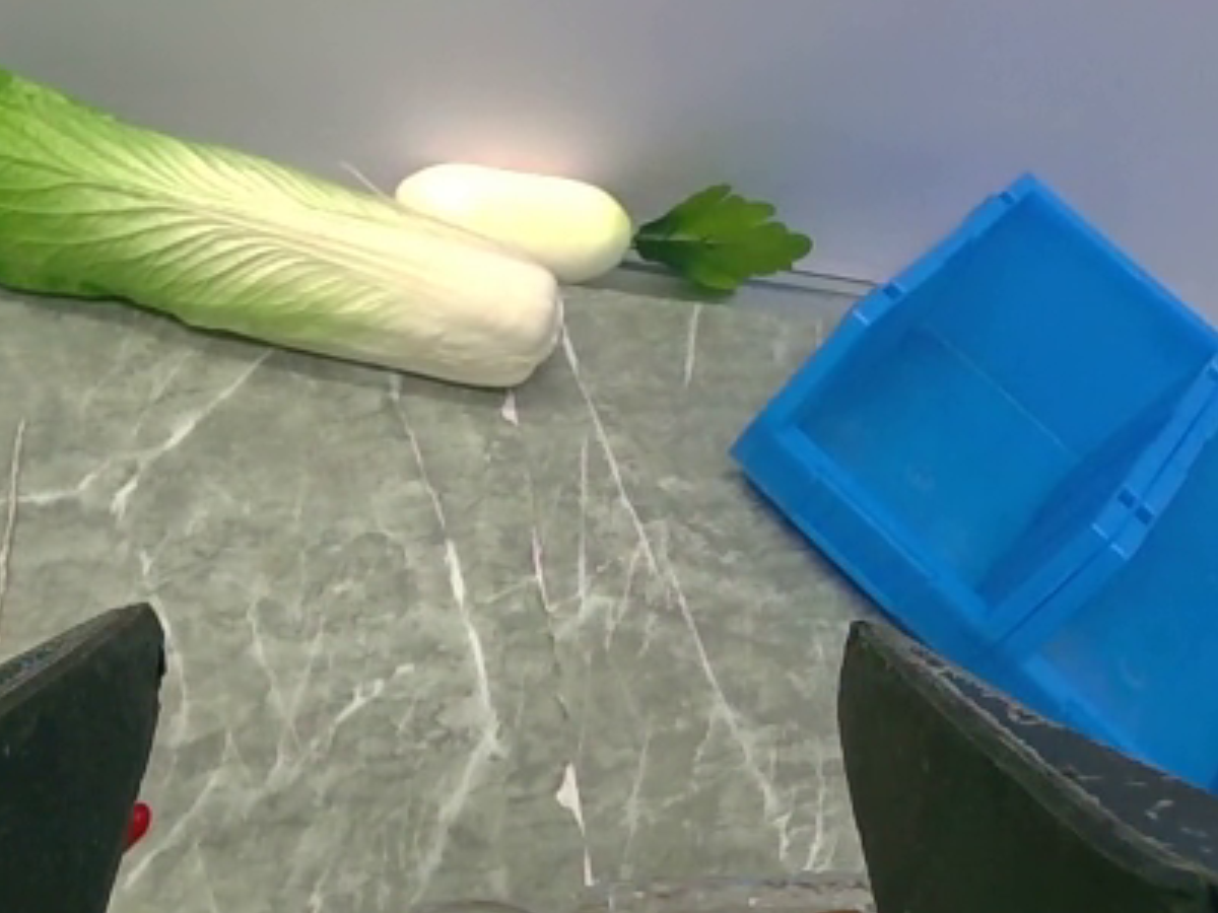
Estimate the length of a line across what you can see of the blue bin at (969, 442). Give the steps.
True span: about 15.8 cm
Edge pixels: (858, 308), (1133, 540)
Span in pixels = sqrt((1133 - 858)^2 + (540 - 308)^2) = 360 px
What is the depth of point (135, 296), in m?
0.53
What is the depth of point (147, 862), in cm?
42.1
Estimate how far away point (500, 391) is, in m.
0.60
